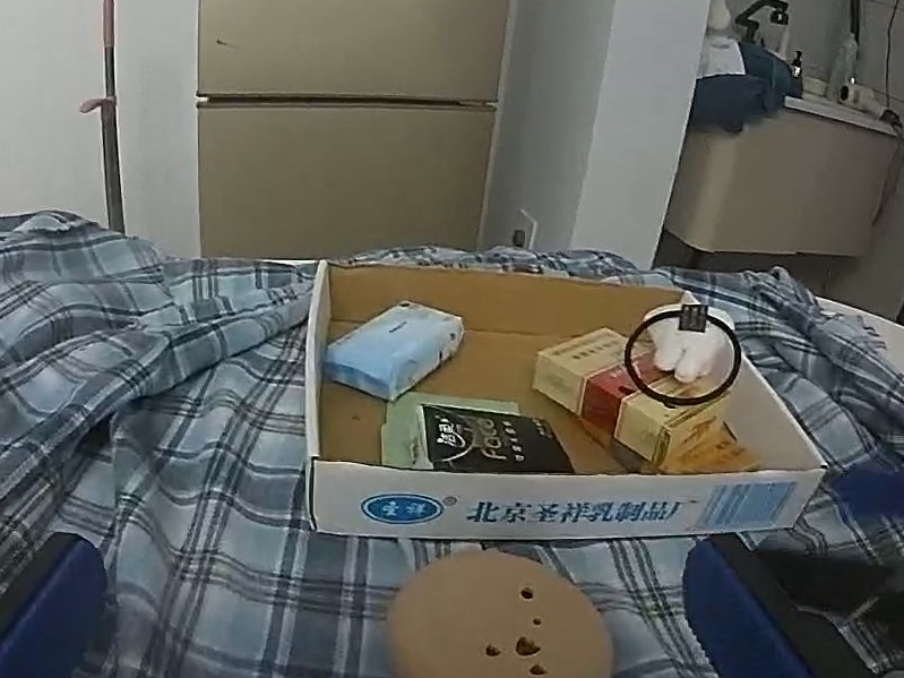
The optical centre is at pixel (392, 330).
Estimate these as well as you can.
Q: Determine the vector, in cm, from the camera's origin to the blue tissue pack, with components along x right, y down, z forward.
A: (-0.5, 1.0, 35.4)
